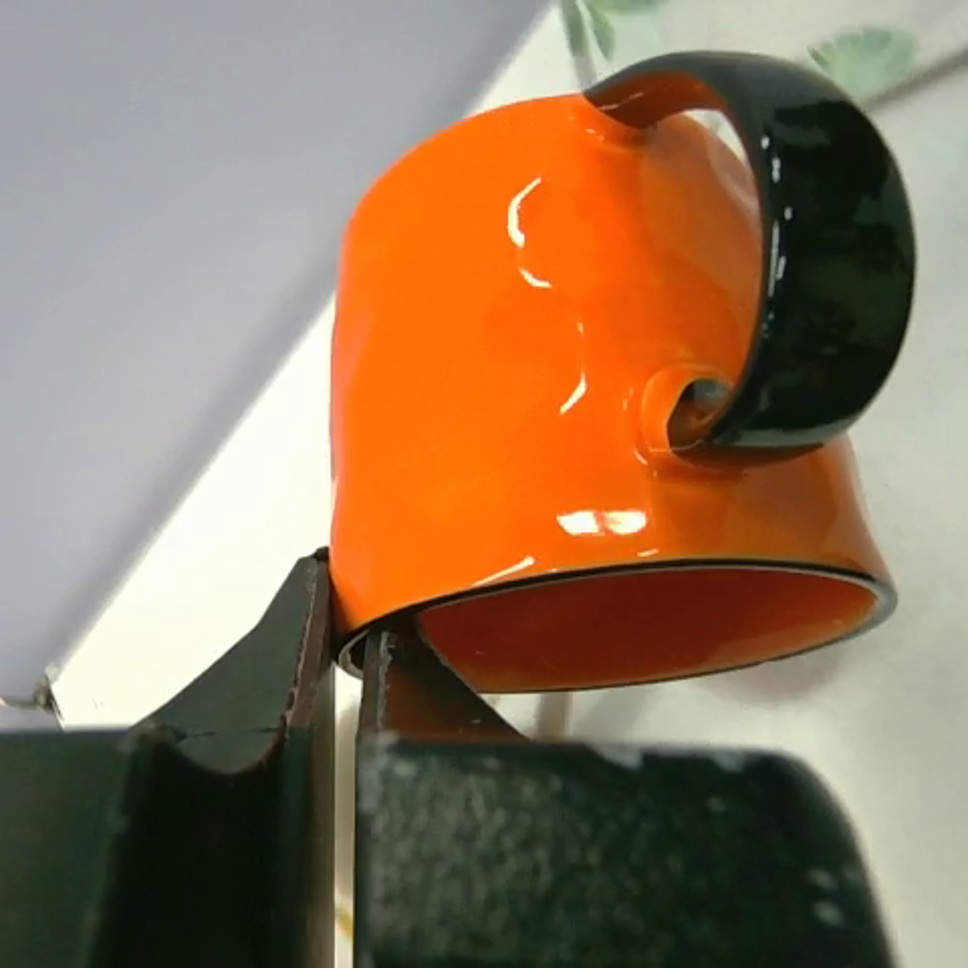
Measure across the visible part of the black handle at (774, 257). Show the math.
Real size: about 4.2 cm
Endpoints: (722, 53), (822, 439)
Size in pixels = sqrt((822 - 722)^2 + (439 - 53)^2) = 399 px
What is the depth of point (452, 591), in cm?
9.9
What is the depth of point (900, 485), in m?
0.369
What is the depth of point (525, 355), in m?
0.102
